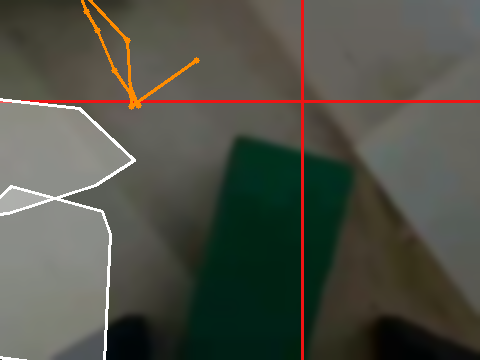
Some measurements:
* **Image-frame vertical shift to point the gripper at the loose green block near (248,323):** Up.
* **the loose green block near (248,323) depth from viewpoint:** 9.0 cm.
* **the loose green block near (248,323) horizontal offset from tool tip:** Left: 0.4 cm.
